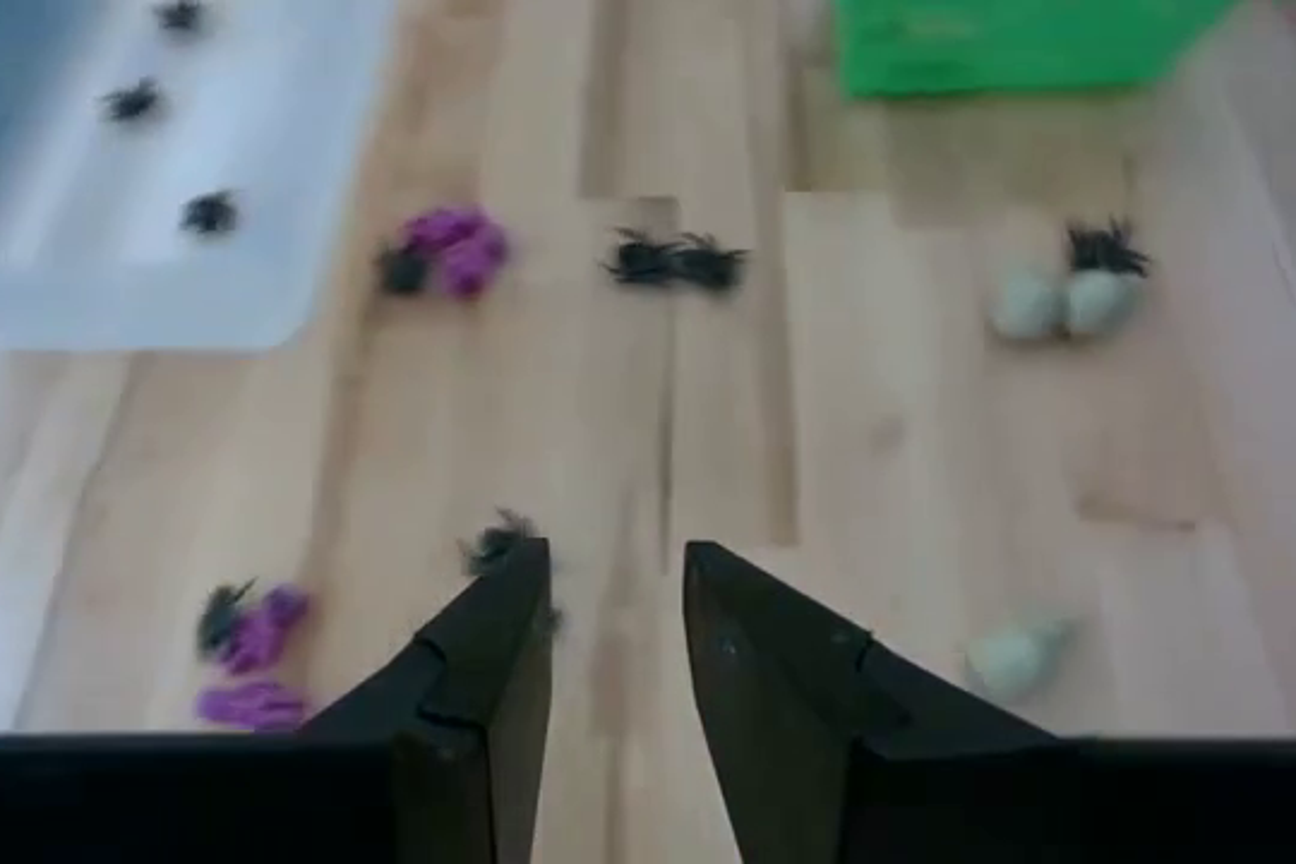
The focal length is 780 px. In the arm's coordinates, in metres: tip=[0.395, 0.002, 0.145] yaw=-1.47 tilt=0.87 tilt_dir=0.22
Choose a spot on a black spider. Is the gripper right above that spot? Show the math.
Black spider: pixel (210, 212)
Where the gripper would land: (654, 736)
Error right in the image ≈ -0.189 m
Error up in the image ≈ 0.231 m
Image right, in the arm's axes = (cos(yaw), sin(yaw)) = (cos(-1.47), sin(-1.47)) = (0.101, -0.995)
Image up, in the arm's axes = (-sin(yaw), cos(yaw)) = (0.995, 0.101)
Move = error right × image right + error up × image up = -0.189 × (0.101, -0.995) + 0.231 × (0.995, 0.101) = (0.211, 0.211) m
Goal = tip + move = (0.395, 0.002) + (0.211, 0.211) = (0.606, 0.213) m
Length of the move = √(0.211² + 0.211²) = 0.298 m
Lined up (within 0.02 m)? 0.298 ≥ 0.02, so no
